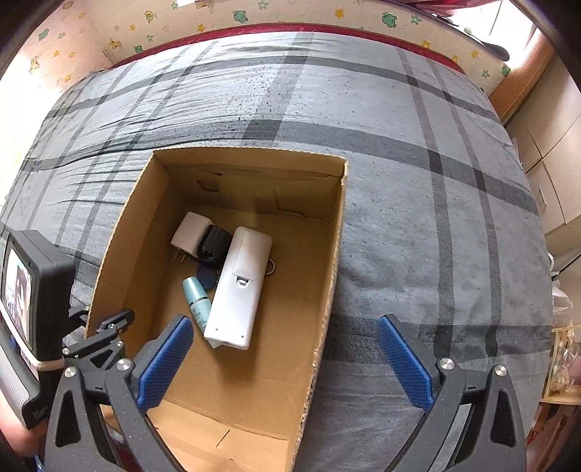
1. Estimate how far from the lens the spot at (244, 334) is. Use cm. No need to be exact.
21
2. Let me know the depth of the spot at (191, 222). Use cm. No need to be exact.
27
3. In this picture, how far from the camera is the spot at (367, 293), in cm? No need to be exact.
25
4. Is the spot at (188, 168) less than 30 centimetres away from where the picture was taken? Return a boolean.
True
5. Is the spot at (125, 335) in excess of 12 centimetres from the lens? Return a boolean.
True
